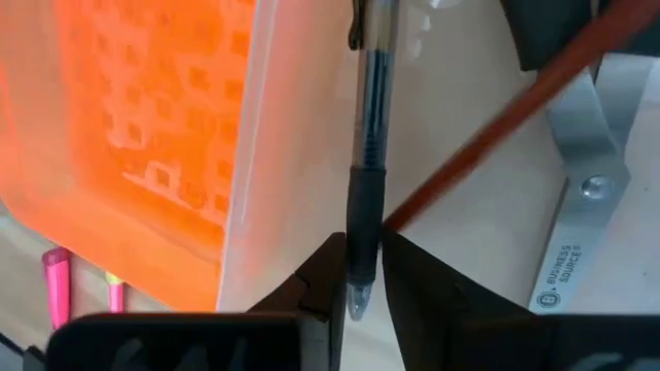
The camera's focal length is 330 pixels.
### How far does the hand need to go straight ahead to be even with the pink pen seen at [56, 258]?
89mm or so.

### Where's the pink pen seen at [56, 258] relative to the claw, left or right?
Easy: left.

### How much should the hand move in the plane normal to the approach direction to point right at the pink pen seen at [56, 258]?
It's 190mm left and 63mm down in the gripper's frame.

